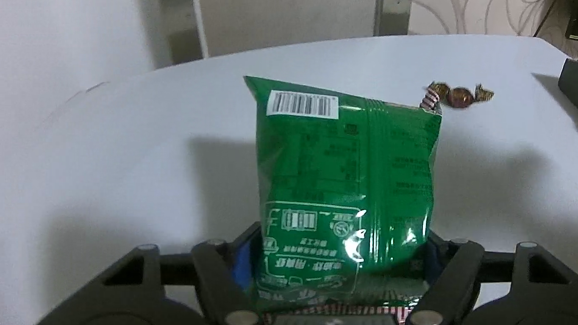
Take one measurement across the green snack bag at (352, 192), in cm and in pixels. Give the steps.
True size ~ 7.1 cm
Edges: (258, 193), (433, 192)
Apparent size = sqrt((433 - 258)**2 + (193 - 192)**2) = 175 px
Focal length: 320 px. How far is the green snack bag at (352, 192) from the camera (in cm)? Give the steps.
Depth = focal length * true size / apparent size = 320 * 7.1 / 175 = 13.0 cm
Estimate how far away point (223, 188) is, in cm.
21.0
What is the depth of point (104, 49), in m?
0.408
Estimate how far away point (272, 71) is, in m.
0.334
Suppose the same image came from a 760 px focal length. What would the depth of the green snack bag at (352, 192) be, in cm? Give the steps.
Depth = focal length * true size / apparent size = 760 * 7.1 / 175 = 30.8 cm
